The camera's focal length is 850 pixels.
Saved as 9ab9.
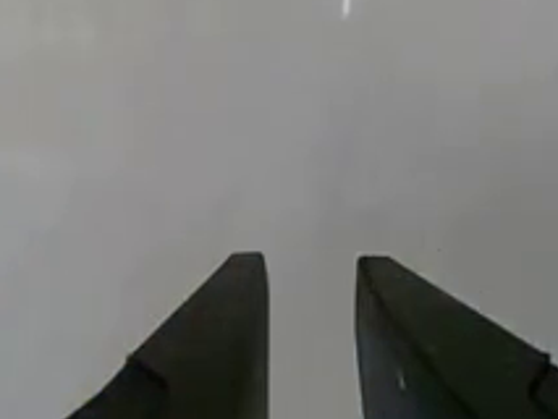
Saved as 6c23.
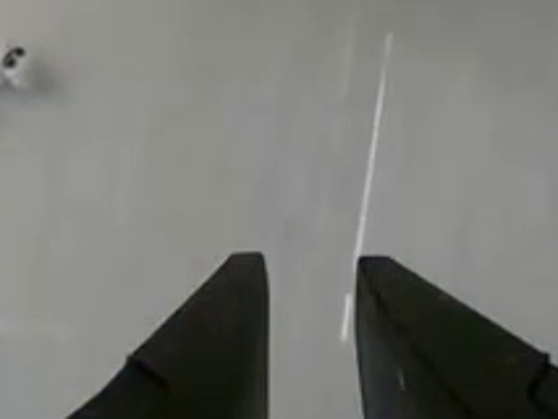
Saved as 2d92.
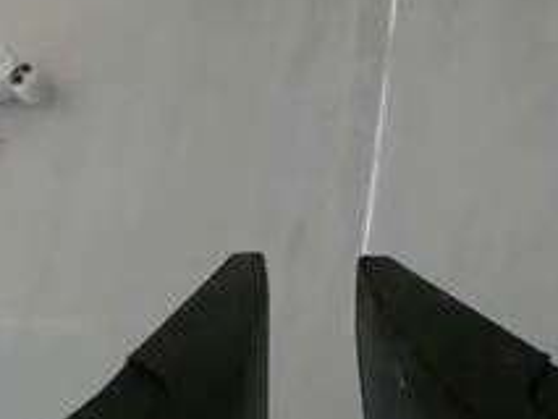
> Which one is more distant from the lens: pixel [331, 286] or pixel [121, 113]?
Pixel [121, 113] is more distant.
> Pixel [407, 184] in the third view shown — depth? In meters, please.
0.239 m, roughly.
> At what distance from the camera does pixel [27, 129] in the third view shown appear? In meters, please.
I'd say 0.286 m.
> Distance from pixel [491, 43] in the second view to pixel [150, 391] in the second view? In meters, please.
Straight line: 0.195 m.
